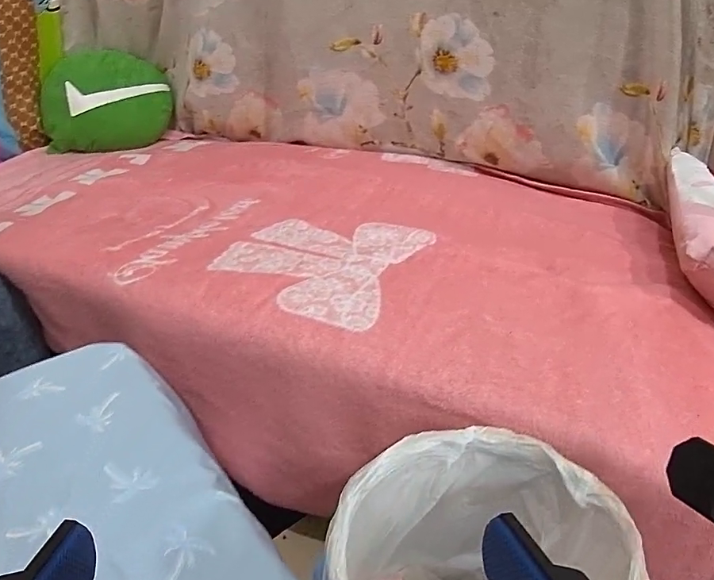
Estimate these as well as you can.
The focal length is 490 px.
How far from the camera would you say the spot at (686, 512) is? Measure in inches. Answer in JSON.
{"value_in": 13.2}

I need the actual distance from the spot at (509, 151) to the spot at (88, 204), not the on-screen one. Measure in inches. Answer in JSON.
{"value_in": 31.5}

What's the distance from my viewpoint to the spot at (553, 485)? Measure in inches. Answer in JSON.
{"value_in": 14.9}

